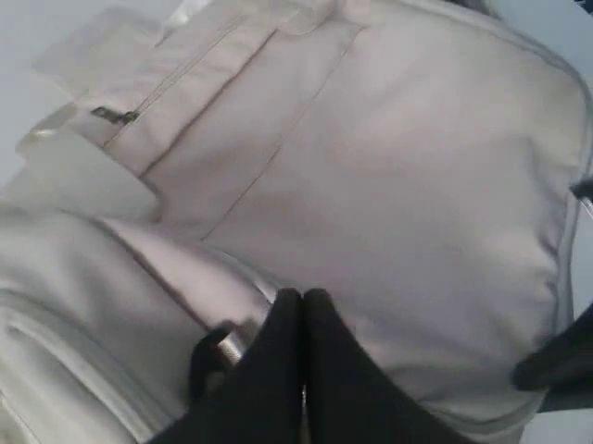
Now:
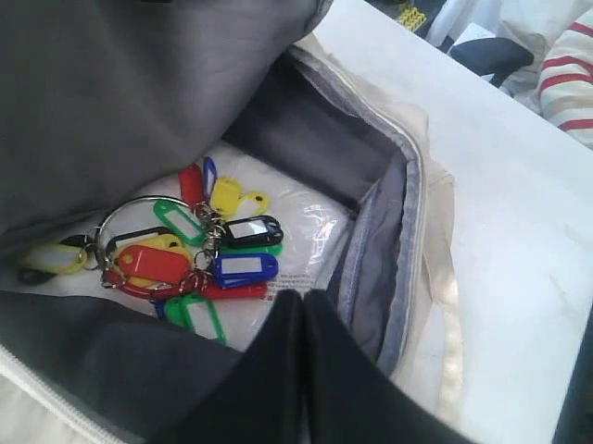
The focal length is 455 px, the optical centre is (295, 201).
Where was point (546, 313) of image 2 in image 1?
out of view
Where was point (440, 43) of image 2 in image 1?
out of view
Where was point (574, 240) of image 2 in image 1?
out of view
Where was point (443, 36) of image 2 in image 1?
out of view
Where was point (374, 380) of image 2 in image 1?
on the gripper
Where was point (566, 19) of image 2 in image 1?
out of view
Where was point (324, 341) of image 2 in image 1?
on the gripper
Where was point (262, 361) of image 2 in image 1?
on the gripper
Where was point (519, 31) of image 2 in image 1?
out of view
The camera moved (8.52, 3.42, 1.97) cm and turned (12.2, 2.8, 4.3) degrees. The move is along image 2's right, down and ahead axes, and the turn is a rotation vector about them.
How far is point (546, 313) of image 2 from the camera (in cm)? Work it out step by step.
Same point in image 1: out of view, so can't triangulate
Estimated depth ≈ 48.3 cm
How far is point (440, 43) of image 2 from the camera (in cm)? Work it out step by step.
Same point in image 1: out of view, so can't triangulate
Estimated depth ≈ 208.1 cm
